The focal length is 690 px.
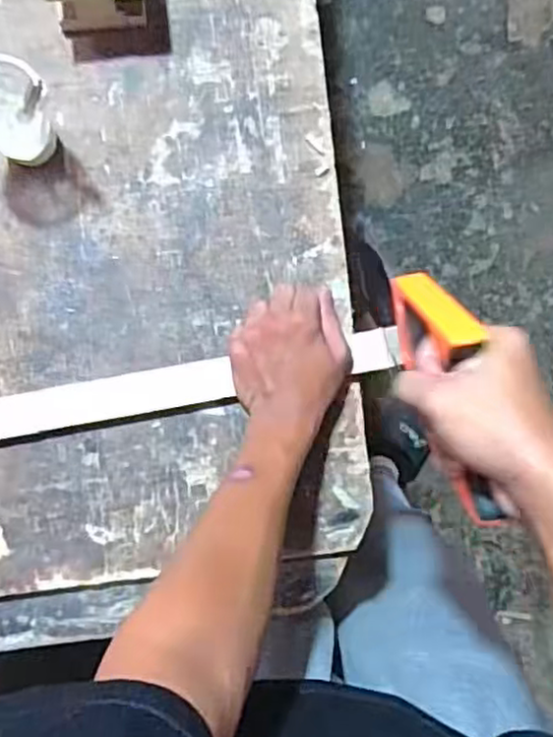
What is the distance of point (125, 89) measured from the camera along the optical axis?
24.04 inches

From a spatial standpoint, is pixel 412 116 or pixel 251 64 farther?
pixel 412 116

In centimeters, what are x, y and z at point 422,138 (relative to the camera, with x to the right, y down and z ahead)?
(29.4, -46.2, 137.2)

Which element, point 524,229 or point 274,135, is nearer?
point 274,135

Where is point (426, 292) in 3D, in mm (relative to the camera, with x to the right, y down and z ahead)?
(98, -50, 450)

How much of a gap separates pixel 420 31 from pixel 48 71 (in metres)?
1.001

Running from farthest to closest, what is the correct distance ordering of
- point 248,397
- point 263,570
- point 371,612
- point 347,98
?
point 347,98, point 371,612, point 248,397, point 263,570

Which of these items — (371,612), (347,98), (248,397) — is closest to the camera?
(248,397)

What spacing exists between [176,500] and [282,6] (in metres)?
0.459

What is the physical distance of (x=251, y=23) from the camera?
0.620 meters

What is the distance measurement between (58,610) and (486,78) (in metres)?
1.269

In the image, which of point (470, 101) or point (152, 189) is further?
point (470, 101)

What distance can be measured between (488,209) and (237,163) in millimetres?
907

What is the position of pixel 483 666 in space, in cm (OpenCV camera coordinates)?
(19.1, 27.4, 63.9)

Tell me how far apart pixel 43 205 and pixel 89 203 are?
0.130ft

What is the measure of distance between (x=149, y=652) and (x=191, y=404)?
304 millimetres

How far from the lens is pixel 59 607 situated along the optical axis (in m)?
0.627

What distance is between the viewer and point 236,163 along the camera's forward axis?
62.0cm

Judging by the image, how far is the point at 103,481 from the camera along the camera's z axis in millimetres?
614

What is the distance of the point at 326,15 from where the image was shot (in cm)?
135.1

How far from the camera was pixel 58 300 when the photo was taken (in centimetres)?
61.1

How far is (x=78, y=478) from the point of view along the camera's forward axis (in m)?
0.612

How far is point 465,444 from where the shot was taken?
1.221ft
